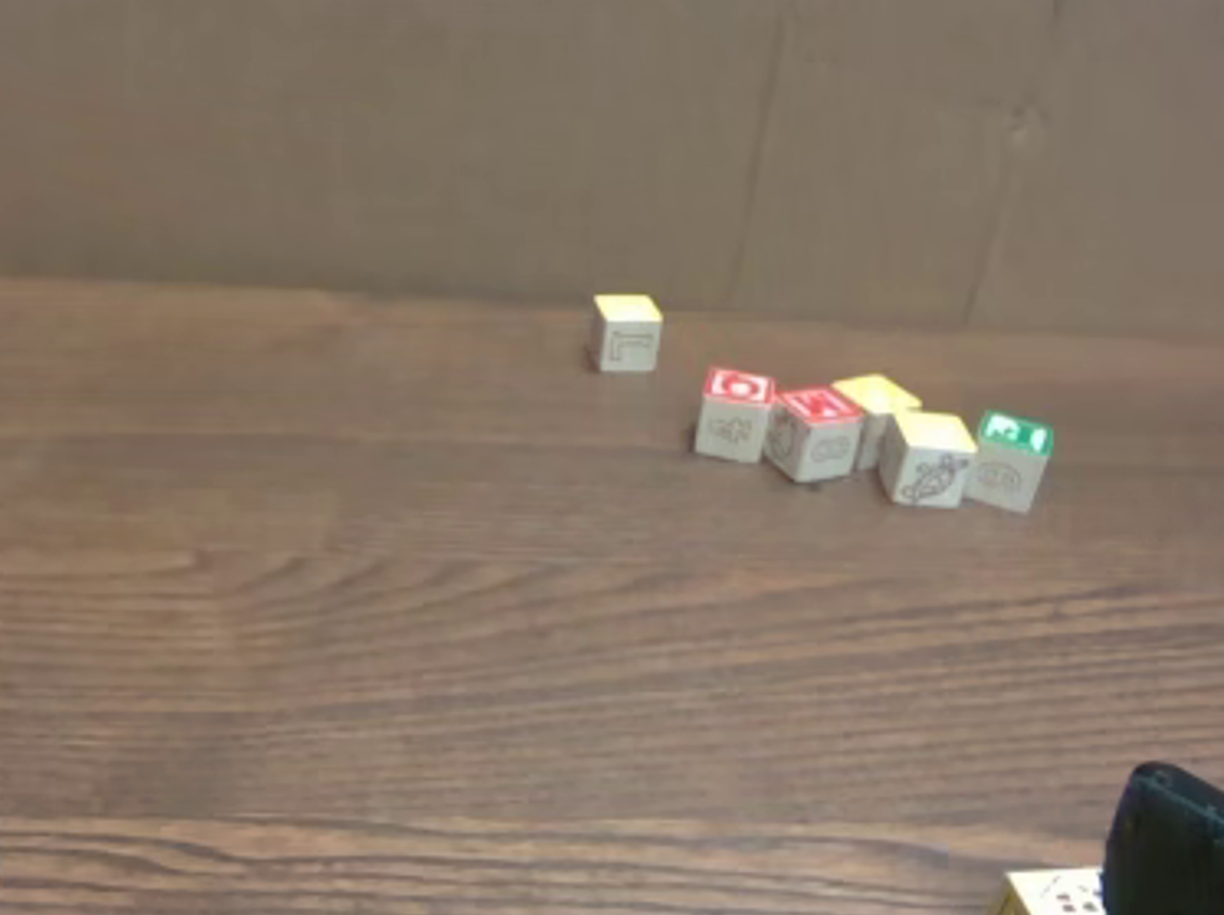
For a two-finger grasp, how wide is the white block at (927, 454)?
3.6 centimeters or so.

